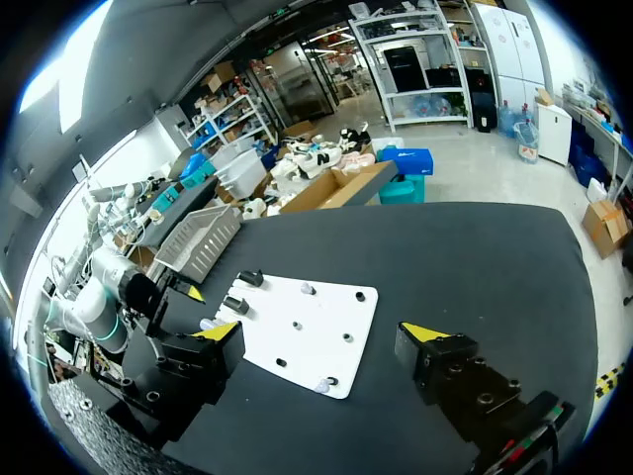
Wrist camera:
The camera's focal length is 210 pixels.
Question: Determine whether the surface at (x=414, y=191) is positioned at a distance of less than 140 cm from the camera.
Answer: yes

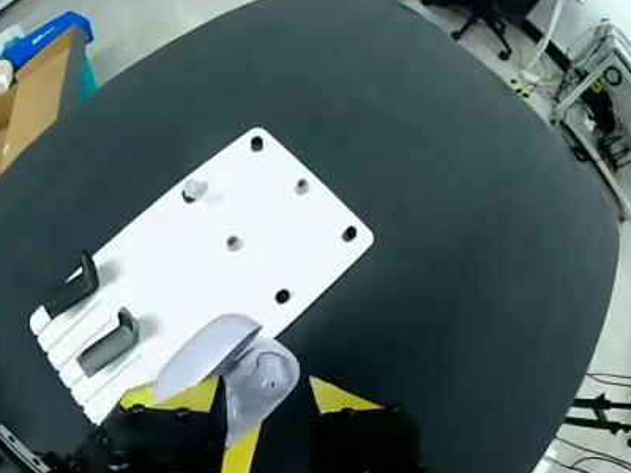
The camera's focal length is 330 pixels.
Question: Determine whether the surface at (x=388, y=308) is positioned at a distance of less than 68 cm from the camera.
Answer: yes

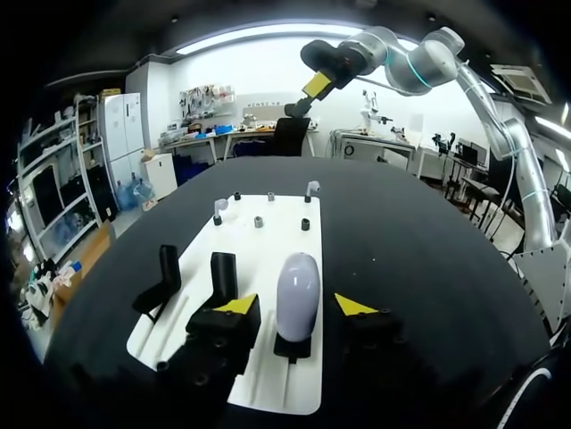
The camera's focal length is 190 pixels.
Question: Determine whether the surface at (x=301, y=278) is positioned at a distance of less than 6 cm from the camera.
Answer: no

